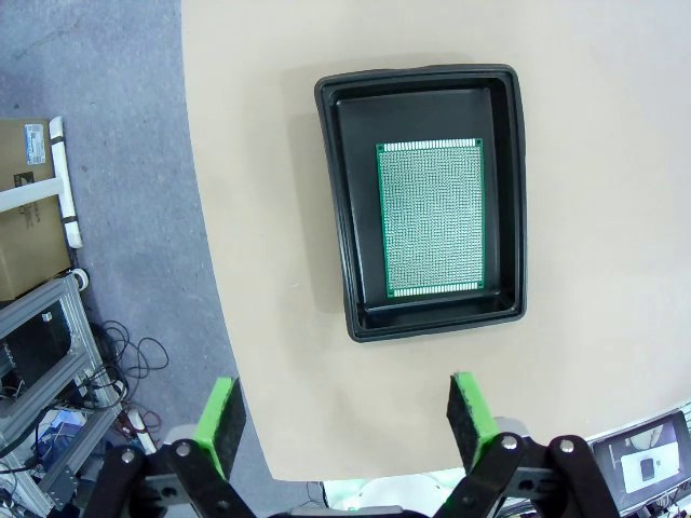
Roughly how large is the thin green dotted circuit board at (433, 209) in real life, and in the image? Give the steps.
Physical size ≈ 11.9 cm
Endpoints: (428, 141), (440, 293)
Size in pixels = sqrt((440 - 428)^2 + (293 - 141)^2) = 152 px
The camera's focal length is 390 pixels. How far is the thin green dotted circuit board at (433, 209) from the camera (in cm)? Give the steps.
Distance = focal length * physical size / size in pixels = 390 * 11.9 / 152 = 30.5 cm
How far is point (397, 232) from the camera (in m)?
0.292
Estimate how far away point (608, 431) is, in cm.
36.6
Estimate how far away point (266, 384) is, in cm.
34.2
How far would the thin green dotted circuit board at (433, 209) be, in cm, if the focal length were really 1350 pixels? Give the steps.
Distance = focal length * physical size / size in pixels = 1350 * 11.9 / 152 = 105.7 cm
